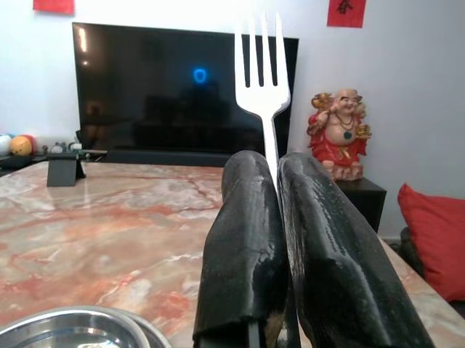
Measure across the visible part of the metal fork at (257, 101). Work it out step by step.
Actual size ≈ 2.2 cm
Edges: (237, 102), (289, 100)
Size in pixels = sqrt((289 - 237)^2 + (102 - 100)^2) = 52 px
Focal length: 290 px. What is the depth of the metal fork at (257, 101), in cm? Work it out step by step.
Depth = focal length * actual size / size in pixels = 290 * 2.2 / 52 = 12.3 cm
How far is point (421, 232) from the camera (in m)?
0.85
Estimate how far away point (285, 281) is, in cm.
6.3
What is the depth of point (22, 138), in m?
1.45
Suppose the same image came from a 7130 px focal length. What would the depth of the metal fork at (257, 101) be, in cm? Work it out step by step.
Depth = focal length * actual size / size in pixels = 7130 * 2.2 / 52 = 301.7 cm
